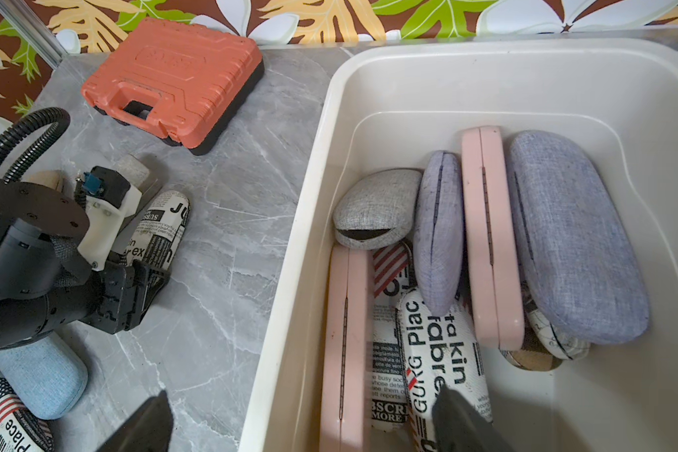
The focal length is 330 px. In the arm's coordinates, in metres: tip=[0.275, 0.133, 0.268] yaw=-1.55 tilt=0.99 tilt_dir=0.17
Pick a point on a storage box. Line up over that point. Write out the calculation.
Storage box: pixel (487, 51)
Going straight down, the gripper lands at: (344, 422)
Error right in the image ≈ 0.127 m
Error up in the image ≈ 0.222 m
Image right, in the arm's axes = (cos(yaw), sin(yaw)) = (cos(-1.55), sin(-1.55)) = (0.021, -1.000)
Image up, in the arm's axes = (-sin(yaw), cos(yaw)) = (1.000, 0.021)
Move = error right * image right + error up * image up = 0.127 * (0.021, -1.000) + 0.222 * (1.000, 0.021) = (0.225, -0.122) m
New position = tip + move = (0.275, 0.133) + (0.225, -0.122) = (0.500, 0.011) m
Length of the move = sqrt(0.225^2 + (-0.122)^2) = 0.256 m
Lined up before moving (within 0.02 m)? 0.256 >= 0.02, so no
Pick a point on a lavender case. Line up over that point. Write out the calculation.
Lavender case: pixel (573, 238)
Going straight down, the gripper lands at: (344, 422)
Error right in the image ≈ 0.156 m
Error up in the image ≈ 0.097 m
Image right, in the arm's axes = (cos(yaw), sin(yaw)) = (cos(-1.55), sin(-1.55)) = (0.021, -1.000)
Image up, in the arm's axes = (-sin(yaw), cos(yaw)) = (1.000, 0.021)
Move = error right * image right + error up * image up = 0.156 * (0.021, -1.000) + 0.097 * (1.000, 0.021) = (0.100, -0.154) m
New position = tip + move = (0.275, 0.133) + (0.100, -0.154) = (0.375, -0.021) m
Length of the move = sqrt(0.100^2 + (-0.154)^2) = 0.184 m
Lined up before moving (within 0.02 m)? 0.184 >= 0.02, so no
